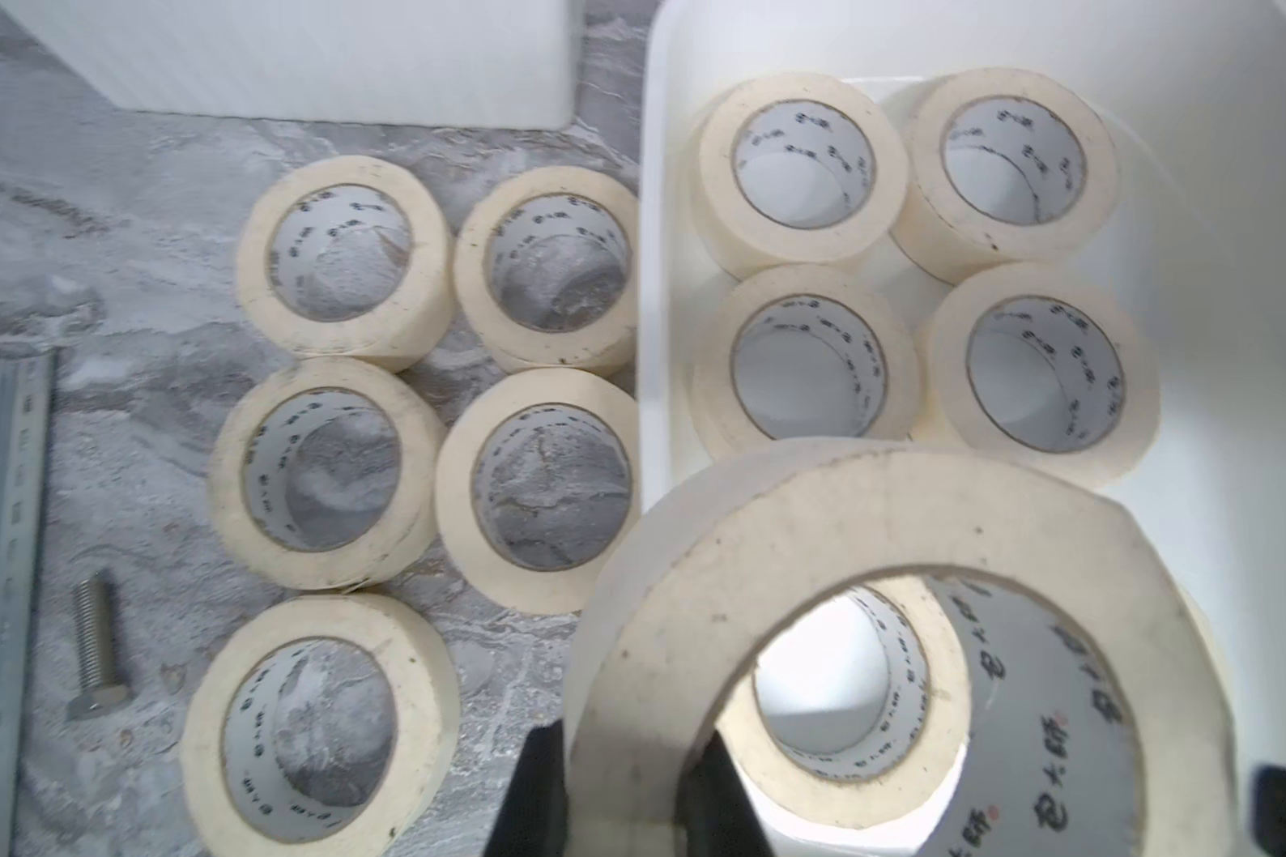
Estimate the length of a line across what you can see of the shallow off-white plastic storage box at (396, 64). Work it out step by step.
Actual size ≈ 30.5 cm
Opposite edges: (67, 64), (576, 64)
Size in the image = 576 - 67 = 509 px
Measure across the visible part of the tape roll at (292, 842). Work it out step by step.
Actual size ≈ 11.5 cm
Opposite edges: (224, 647), (409, 824)
Size in the image = sqrt((409 - 224)^2 + (824 - 647)^2) = 256 px
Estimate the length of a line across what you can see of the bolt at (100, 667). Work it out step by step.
Actual size ≈ 6.2 cm
Opposite edges: (98, 715), (105, 585)
Size in the image = sqrt((105 - 98)^2 + (715 - 585)^2) = 130 px
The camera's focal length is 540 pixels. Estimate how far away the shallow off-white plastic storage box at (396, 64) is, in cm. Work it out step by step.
Distance from the camera = focal length * actual size / size in the image = 540 * 30.5 / 509 = 32.4 cm
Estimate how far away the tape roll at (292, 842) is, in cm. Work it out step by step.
Distance from the camera = focal length * actual size / size in the image = 540 * 11.5 / 256 = 24.3 cm
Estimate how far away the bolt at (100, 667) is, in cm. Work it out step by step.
Distance from the camera = focal length * actual size / size in the image = 540 * 6.2 / 130 = 25.8 cm
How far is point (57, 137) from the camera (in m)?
0.36
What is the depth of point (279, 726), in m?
0.28
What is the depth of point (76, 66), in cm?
32.1
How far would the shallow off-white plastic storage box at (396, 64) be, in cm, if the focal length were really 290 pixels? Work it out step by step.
Distance from the camera = focal length * actual size / size in the image = 290 * 30.5 / 509 = 17.4 cm
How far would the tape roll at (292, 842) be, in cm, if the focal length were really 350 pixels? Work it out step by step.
Distance from the camera = focal length * actual size / size in the image = 350 * 11.5 / 256 = 15.7 cm
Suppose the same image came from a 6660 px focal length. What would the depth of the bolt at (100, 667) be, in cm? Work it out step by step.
Distance from the camera = focal length * actual size / size in the image = 6660 * 6.2 / 130 = 317.6 cm
